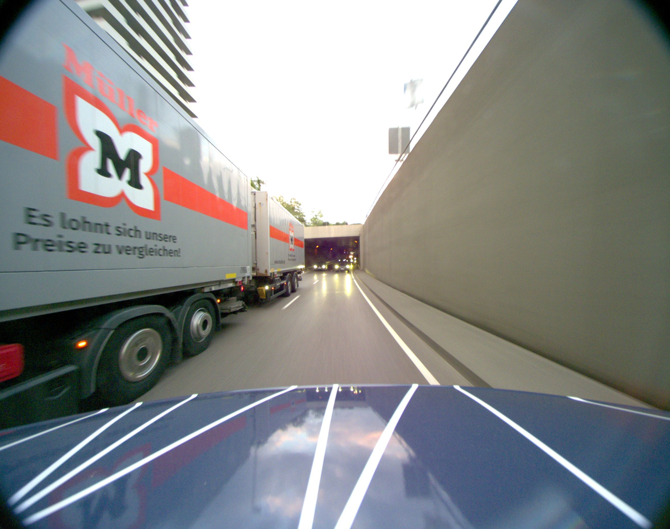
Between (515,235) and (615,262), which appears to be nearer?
(615,262)

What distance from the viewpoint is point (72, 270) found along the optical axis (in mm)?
2035

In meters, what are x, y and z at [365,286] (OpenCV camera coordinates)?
(1.83, 1.23, 14.93)

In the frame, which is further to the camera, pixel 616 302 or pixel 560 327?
pixel 560 327

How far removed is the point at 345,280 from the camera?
67.6ft

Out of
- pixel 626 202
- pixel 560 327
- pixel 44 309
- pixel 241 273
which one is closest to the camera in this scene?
pixel 44 309

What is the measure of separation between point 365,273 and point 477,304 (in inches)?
856

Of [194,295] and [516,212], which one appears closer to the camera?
[516,212]

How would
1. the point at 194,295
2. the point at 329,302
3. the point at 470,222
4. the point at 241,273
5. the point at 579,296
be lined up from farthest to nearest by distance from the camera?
1. the point at 329,302
2. the point at 241,273
3. the point at 470,222
4. the point at 194,295
5. the point at 579,296

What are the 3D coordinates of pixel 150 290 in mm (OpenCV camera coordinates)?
(-2314, 294, 2937)

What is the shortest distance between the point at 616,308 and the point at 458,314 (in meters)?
2.85

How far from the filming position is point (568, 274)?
2611mm

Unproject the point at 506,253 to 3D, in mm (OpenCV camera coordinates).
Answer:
(2601, -214, 3601)

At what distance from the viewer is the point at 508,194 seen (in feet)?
11.8

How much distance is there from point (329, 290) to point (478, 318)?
407 inches

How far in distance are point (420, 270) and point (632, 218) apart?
537 cm

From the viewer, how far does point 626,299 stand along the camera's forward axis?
6.88 ft

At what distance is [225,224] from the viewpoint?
16.0 ft

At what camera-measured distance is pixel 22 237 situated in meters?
1.78

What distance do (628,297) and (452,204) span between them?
3.67 meters

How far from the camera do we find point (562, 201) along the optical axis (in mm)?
2706

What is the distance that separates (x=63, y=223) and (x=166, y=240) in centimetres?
121

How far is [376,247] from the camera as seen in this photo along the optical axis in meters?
17.1
